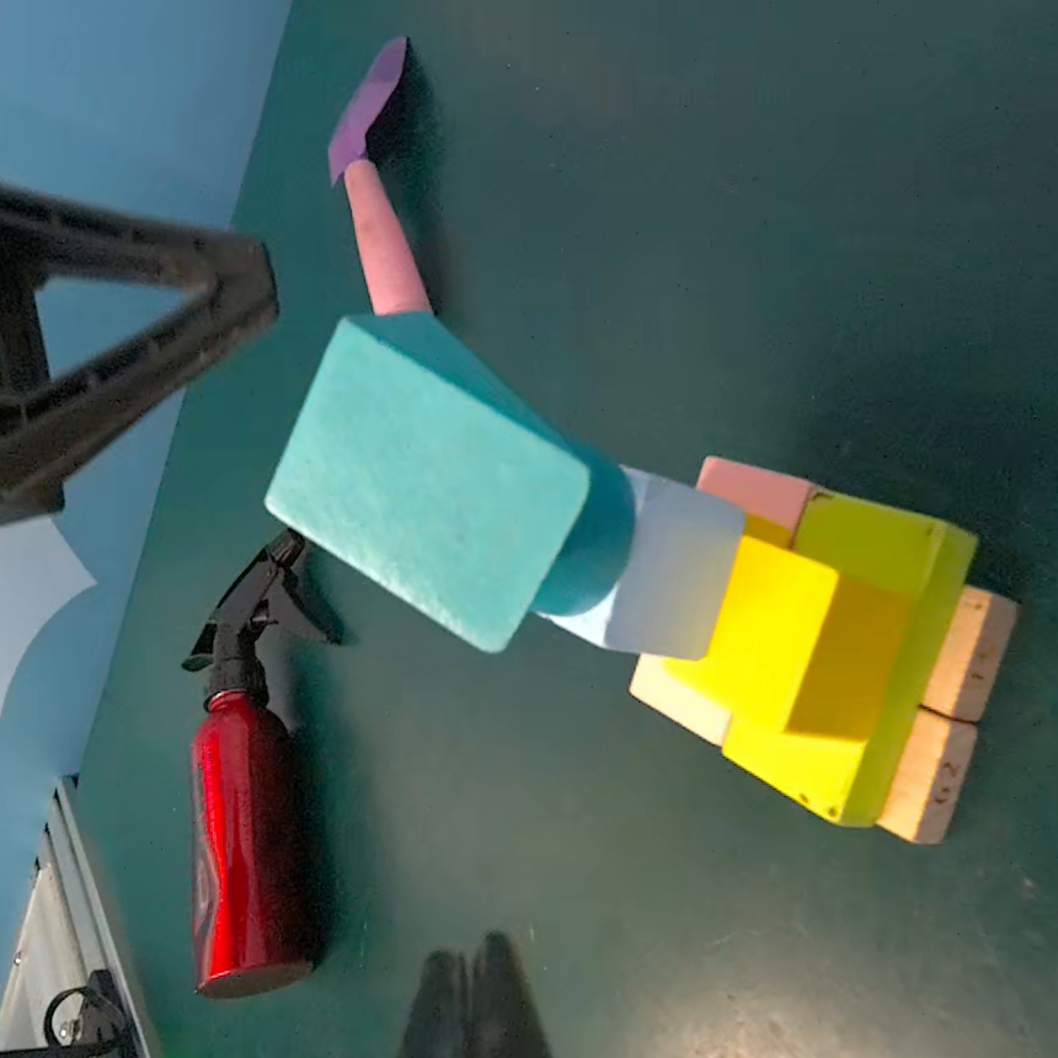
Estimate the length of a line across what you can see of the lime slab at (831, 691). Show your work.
Actual size ≈ 5.9 cm
Opposite edges: (794, 799), (897, 508)
Apparent size = √((897 - 794)² + (799 - 508)²) = 309 px
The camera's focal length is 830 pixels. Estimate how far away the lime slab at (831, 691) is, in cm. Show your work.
Distance from the camera = focal length × actual size / apparent size = 830 × 5.9 / 309 = 15.8 cm
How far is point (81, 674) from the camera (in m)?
0.693
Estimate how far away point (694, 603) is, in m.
0.154
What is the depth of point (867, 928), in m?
0.183
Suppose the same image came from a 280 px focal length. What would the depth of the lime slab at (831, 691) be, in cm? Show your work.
Distance from the camera = focal length × actual size / apparent size = 280 × 5.9 / 309 = 5.3 cm
